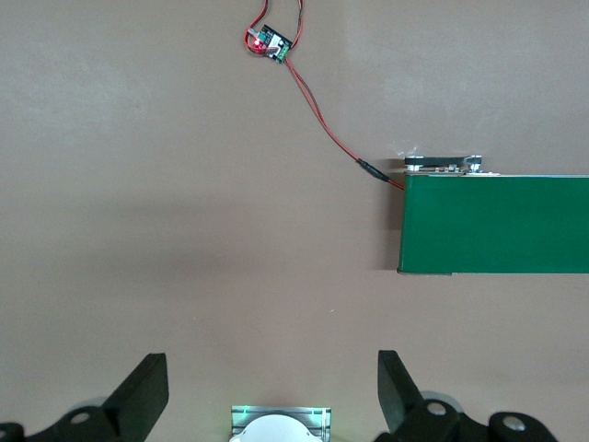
Compared with the spot at (x=44, y=29), is the spot at (x=109, y=288) closer to the camera? (yes/no) Answer: No.
Compared with the spot at (x=202, y=339), is the spot at (x=554, y=184) closer to the camera? (yes/no) Answer: Yes.
Compared with the spot at (x=360, y=52), is the spot at (x=333, y=301) closer to the camera? (yes/no) Answer: No.
What's the depth to the spot at (x=62, y=404), in cm? Roughly is fine. Answer in a sentence. Answer: The distance from the camera to the spot at (x=62, y=404) is 70 cm.
Distance between the spot at (x=202, y=339) and the spot at (x=62, y=404) please
In cm, please. Roughly is fine. Answer in a sentence. Answer: Going straight from the spot at (x=202, y=339) to the spot at (x=62, y=404) covers 33 cm.
